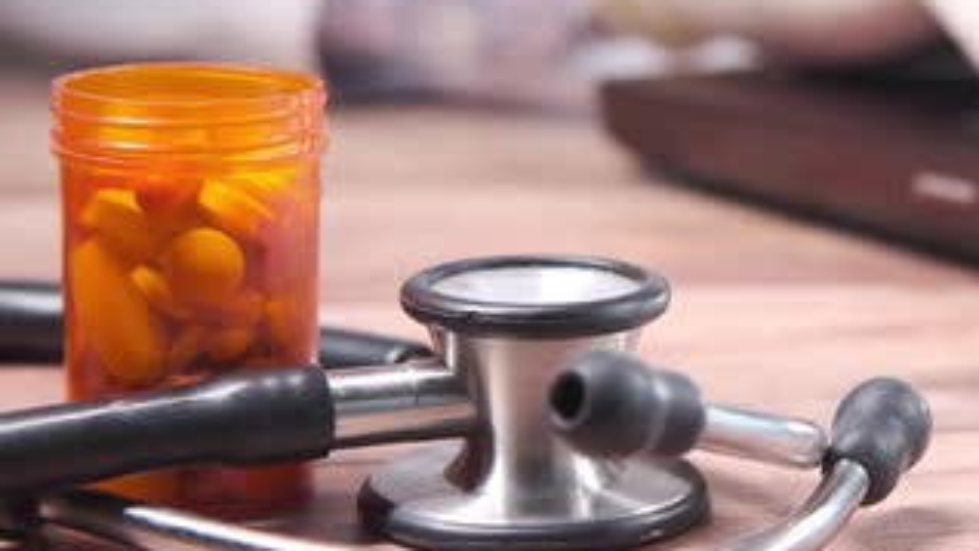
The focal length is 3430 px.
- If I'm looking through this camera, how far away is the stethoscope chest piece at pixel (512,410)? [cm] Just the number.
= 46.6
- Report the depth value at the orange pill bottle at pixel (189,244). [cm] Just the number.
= 45.8
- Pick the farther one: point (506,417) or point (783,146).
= point (783,146)
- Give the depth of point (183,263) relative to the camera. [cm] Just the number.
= 45.9
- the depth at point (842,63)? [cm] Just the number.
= 76.2
